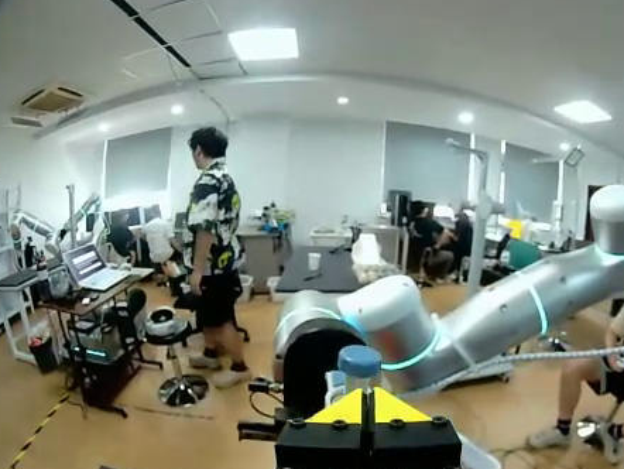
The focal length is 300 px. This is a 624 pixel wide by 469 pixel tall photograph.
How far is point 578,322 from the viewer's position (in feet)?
7.501

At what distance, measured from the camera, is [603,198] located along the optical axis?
270 millimetres

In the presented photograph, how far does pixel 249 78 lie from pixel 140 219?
3257 mm

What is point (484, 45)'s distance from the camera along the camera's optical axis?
1.922 meters

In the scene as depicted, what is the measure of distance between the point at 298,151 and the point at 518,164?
4.249 meters

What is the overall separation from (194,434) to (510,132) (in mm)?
5596

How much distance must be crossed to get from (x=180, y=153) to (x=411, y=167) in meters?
4.024

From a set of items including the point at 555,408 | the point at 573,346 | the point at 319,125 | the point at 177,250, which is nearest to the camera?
the point at 555,408

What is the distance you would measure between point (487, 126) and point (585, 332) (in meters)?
3.444

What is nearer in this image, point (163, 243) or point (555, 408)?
point (555, 408)

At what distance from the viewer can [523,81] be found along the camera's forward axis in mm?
2333

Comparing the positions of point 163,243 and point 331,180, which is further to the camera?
point 331,180

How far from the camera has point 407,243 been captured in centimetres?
446.9

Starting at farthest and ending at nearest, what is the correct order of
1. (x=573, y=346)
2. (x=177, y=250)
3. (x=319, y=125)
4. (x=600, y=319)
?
(x=319, y=125)
(x=177, y=250)
(x=600, y=319)
(x=573, y=346)

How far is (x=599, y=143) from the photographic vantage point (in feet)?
10.159

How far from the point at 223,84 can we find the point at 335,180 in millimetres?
2426

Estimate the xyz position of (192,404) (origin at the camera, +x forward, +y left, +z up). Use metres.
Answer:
(1.533, 0.786, -0.997)

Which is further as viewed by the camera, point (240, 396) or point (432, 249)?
point (432, 249)

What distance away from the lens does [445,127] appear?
4638mm

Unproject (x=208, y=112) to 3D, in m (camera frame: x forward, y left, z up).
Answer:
(4.210, 1.657, 1.914)

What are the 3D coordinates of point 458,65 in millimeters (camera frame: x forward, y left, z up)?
(2464, -1375, 1805)

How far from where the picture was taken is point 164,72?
8.928 ft

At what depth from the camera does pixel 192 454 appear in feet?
3.714
